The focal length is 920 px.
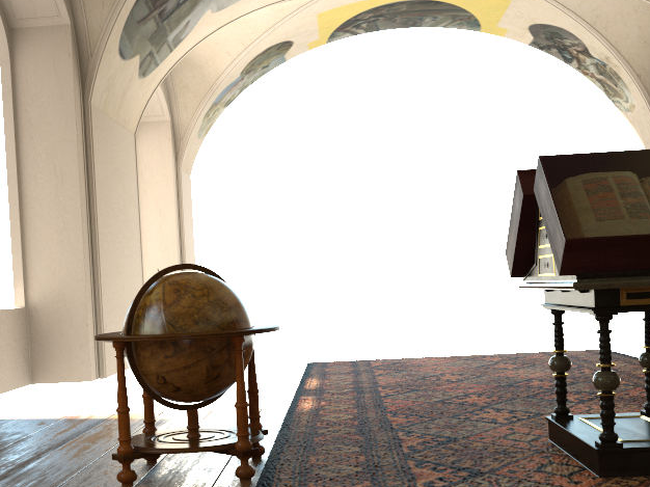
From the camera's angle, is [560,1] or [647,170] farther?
[560,1]

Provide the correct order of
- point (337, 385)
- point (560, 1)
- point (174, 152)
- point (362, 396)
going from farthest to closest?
point (174, 152)
point (560, 1)
point (337, 385)
point (362, 396)

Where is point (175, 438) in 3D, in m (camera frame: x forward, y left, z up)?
(6.21, 1.02, -1.34)

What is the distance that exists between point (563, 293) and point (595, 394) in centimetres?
338

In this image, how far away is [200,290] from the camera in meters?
6.05

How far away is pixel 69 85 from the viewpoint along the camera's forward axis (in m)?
13.5

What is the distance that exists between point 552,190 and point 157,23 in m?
11.1

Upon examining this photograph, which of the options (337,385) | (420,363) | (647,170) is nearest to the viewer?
(647,170)

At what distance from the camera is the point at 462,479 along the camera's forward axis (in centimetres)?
554

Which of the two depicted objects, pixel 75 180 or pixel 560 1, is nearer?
pixel 75 180

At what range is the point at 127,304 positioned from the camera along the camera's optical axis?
611 inches

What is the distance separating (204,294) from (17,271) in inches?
322

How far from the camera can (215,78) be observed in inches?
830

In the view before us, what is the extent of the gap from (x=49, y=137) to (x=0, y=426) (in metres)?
5.72

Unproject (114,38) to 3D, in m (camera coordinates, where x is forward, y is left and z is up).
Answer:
(14.05, 3.18, 3.08)

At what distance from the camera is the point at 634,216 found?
5340mm

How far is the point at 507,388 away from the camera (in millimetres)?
9976

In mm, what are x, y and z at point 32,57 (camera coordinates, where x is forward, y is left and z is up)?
(13541, 4287, 2718)

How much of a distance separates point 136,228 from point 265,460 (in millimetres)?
10709

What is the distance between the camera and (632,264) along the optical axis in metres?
5.33

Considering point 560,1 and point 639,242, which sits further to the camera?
point 560,1

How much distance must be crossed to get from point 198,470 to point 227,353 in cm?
92

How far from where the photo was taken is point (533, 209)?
6.42m
